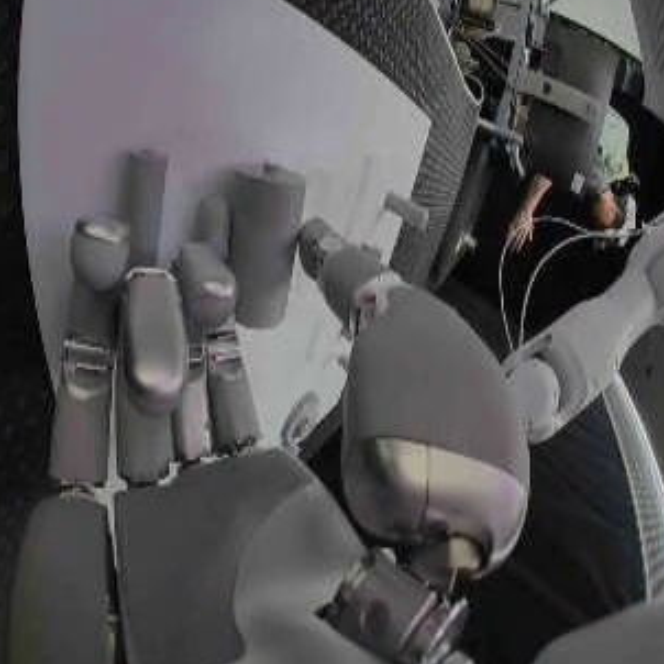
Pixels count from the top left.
[INFO] viewer distance to the block seen at (267, 245): 13 cm
[INFO] the grey bar seen at (144, 190) observed depth: 8 cm
[INFO] est. distance the grey bar seen at (144, 190) to the spot at (51, 16): 6 cm
[INFO] the spot at (484, 159) camera range: 131 cm
[INFO] distance camera to the spot at (1, 278): 6 cm
[INFO] range to the spot at (324, 335): 31 cm
[INFO] the spot at (262, 410) z-depth: 27 cm
